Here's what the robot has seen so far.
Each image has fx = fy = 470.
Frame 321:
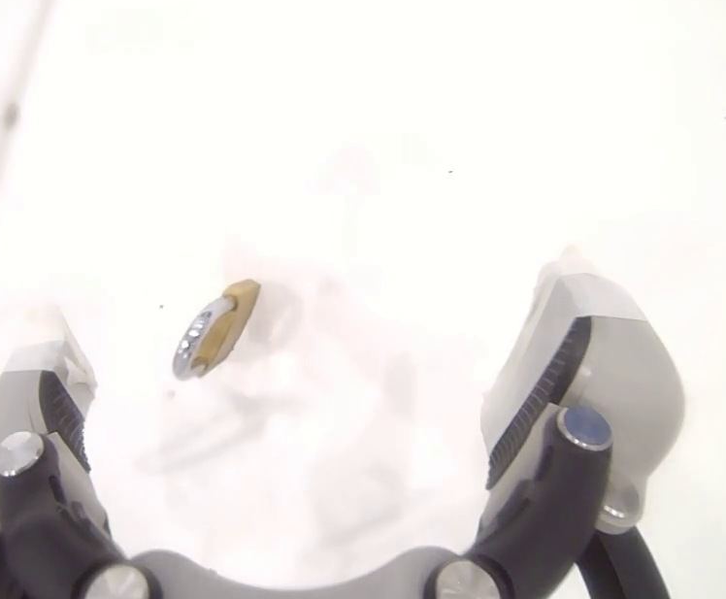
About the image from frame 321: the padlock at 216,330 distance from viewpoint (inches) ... 7.4
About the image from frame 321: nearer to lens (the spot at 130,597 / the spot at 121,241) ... spot at 130,597
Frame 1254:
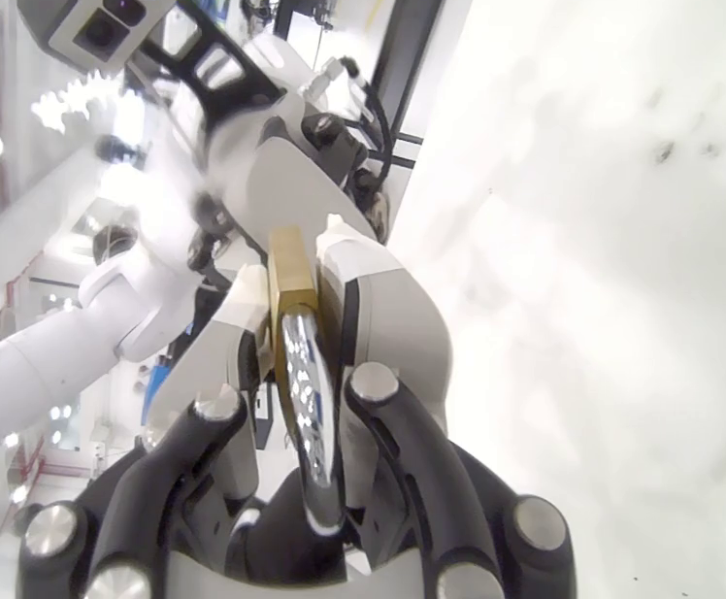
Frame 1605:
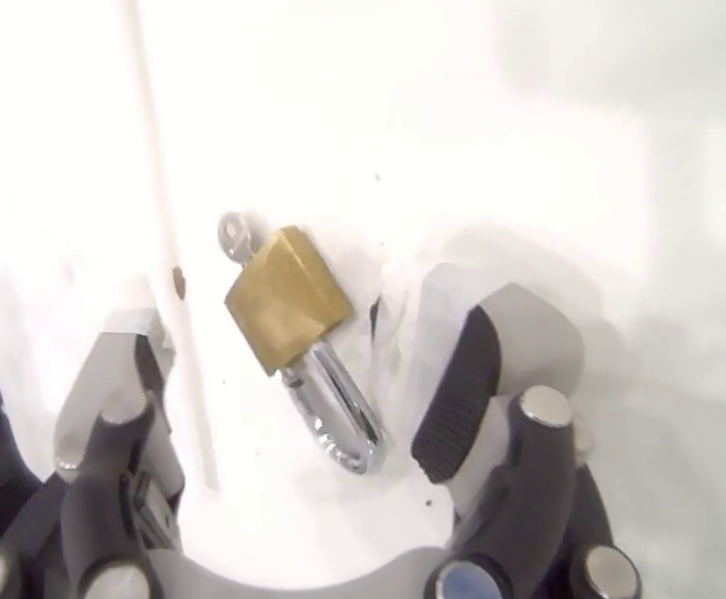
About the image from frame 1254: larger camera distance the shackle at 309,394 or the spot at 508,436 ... spot at 508,436
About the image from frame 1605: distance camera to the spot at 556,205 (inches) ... 4.0
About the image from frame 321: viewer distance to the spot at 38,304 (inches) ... 9.2
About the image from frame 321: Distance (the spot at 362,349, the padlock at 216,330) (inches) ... 3.0
